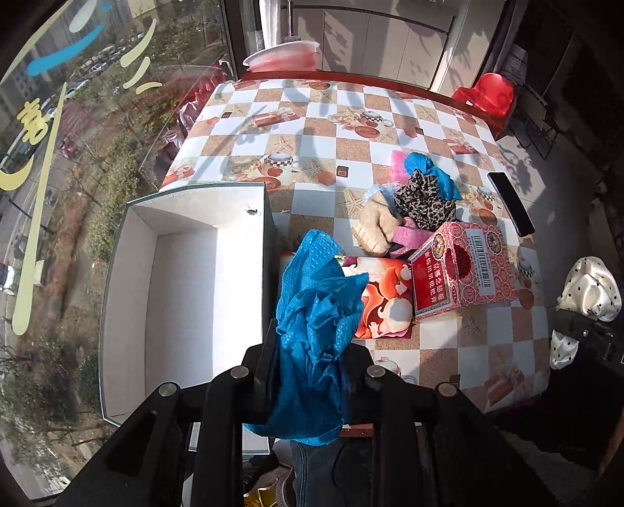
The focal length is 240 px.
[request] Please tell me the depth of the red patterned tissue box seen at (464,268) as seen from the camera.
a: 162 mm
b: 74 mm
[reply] a
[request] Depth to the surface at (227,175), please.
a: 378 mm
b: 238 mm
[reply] a
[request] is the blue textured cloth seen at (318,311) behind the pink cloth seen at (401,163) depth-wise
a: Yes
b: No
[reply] b
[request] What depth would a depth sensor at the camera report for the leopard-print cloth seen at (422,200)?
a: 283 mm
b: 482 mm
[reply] a
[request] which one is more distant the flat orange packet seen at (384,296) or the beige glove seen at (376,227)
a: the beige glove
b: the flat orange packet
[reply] a
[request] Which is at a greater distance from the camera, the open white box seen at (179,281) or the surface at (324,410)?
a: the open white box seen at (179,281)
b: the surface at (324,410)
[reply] a
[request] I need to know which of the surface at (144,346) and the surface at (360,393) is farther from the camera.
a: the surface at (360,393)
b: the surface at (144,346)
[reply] b
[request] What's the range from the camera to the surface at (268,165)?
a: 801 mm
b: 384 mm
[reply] b
